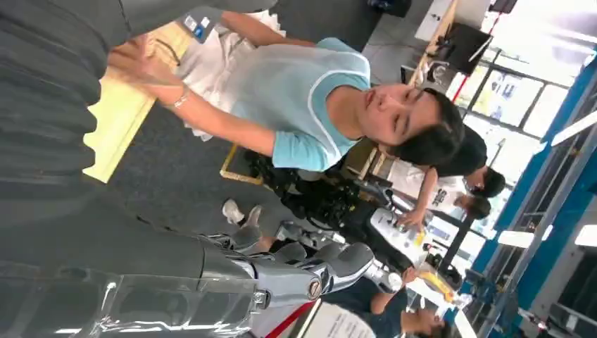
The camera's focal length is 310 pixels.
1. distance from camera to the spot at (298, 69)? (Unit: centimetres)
93.0 cm.
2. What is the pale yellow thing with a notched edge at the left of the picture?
A flat board or panel with a scalloped edge
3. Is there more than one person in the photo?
Yes, there are several people in the photo.
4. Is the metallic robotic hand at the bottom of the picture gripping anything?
No, it doesn't appear to be holding anything.
